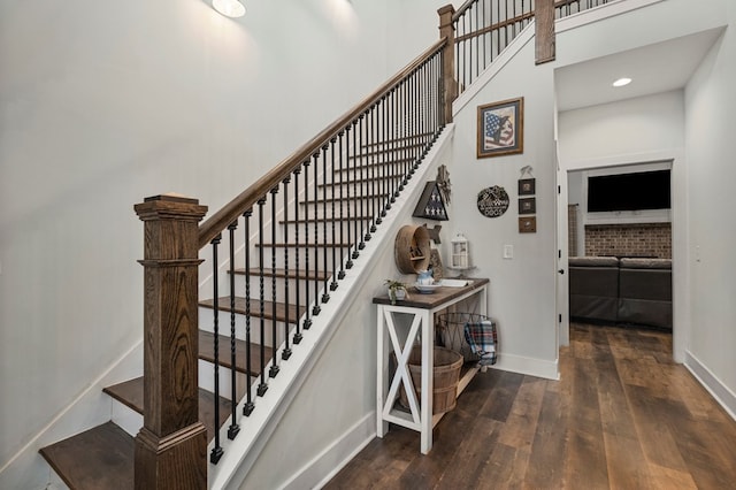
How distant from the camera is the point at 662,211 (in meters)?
6.94

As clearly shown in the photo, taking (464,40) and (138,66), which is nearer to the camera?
(138,66)

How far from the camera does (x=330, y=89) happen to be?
3.77 metres

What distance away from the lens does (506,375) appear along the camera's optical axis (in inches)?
118

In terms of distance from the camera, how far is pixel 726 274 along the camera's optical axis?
95.3 inches

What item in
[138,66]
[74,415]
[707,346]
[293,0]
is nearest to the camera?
[74,415]

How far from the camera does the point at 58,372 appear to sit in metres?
1.73

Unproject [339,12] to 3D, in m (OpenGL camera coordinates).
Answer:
(-0.31, 2.57, -3.89)

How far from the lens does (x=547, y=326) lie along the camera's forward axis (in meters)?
2.91

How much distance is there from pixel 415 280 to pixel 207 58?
2.13 m

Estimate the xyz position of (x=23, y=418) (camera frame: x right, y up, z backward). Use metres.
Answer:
(-1.57, -0.79, -1.61)

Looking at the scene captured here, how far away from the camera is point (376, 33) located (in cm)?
463

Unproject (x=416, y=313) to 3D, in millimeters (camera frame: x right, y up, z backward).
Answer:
(265, -372, -1917)

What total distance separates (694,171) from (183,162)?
4.12 metres

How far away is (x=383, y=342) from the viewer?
6.65 ft

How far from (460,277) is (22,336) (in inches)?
113

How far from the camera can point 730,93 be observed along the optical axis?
2.37 meters

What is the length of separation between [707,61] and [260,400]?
3.89 meters

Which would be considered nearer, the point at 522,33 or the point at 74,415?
the point at 74,415

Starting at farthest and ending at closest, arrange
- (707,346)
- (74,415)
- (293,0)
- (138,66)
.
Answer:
(293,0), (707,346), (138,66), (74,415)

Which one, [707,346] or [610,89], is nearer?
[707,346]

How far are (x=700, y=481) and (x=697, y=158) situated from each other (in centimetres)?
259

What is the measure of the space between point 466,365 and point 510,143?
194 centimetres
